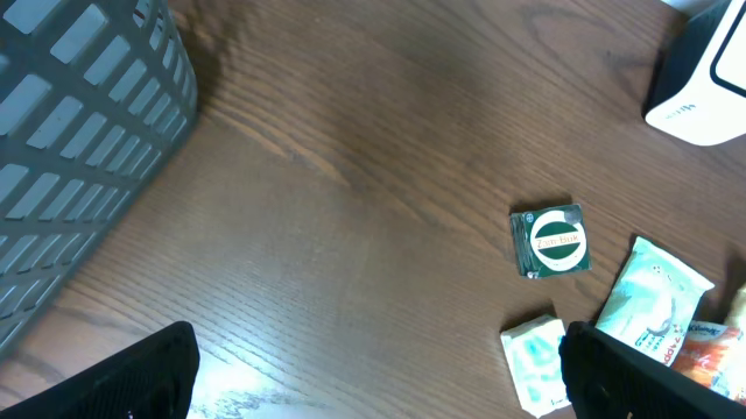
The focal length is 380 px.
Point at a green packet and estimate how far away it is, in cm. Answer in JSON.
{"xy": [550, 239], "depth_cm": 34.5}
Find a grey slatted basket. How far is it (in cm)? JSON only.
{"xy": [99, 82], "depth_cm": 18.3}
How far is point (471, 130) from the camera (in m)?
0.372
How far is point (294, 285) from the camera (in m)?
0.330
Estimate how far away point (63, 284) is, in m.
0.296
